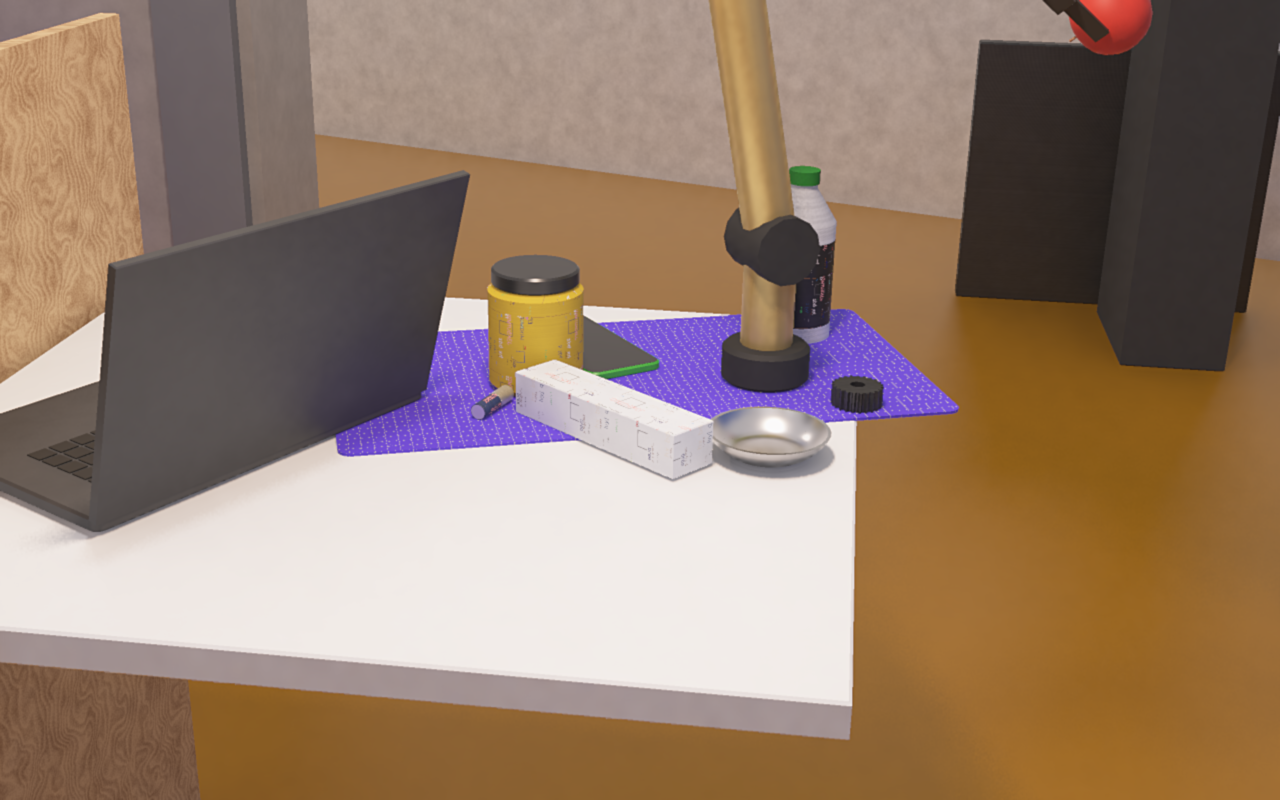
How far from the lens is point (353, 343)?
4.041ft

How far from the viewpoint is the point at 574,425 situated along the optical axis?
1274 millimetres

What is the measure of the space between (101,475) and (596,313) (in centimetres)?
62.4

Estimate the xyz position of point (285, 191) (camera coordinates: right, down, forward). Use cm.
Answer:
(-63.3, -37.2, 276.9)

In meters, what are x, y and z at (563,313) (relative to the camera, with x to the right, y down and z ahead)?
(-0.066, -0.074, 1.332)

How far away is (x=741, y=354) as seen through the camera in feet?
4.508

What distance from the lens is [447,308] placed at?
5.223 ft

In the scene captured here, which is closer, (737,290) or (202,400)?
(202,400)

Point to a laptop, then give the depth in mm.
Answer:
(242, 354), 1130 mm

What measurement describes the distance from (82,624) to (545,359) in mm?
479

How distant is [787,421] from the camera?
1287 millimetres

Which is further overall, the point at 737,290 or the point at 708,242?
the point at 708,242

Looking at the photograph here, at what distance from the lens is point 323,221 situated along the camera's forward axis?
1130mm

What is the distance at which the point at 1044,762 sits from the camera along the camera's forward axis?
2.038 m

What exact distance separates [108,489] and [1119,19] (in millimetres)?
945

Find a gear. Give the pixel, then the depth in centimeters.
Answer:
(856,394), 133.4 centimeters

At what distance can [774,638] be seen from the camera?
98.8 centimetres

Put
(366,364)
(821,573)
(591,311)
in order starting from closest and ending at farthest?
(821,573), (366,364), (591,311)

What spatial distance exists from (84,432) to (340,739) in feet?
3.028
